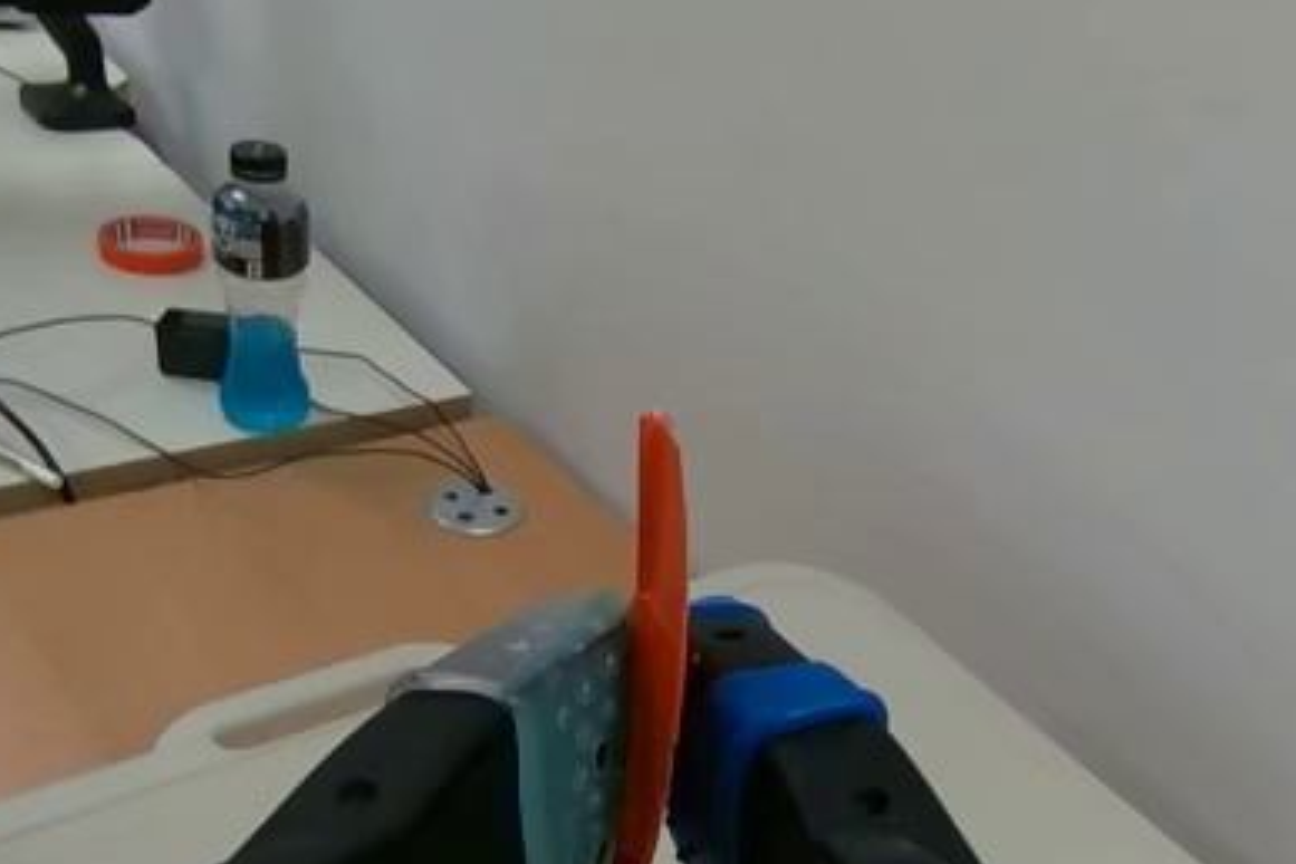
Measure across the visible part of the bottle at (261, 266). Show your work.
Actual span ≈ 23.0 cm
Endpoints: (261, 142), (261, 433)
Apparent span = 433 - 142 = 291 px
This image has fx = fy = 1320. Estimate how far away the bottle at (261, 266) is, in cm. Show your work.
Distance from the camera = focal length · actual span / apparent span = 1320 · 23.0 / 291 = 104.3 cm
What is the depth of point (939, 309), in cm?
78.1
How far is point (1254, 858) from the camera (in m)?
0.737
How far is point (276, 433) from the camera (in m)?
1.065
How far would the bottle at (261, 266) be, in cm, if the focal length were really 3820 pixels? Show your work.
Distance from the camera = focal length · actual span / apparent span = 3820 · 23.0 / 291 = 301.9 cm
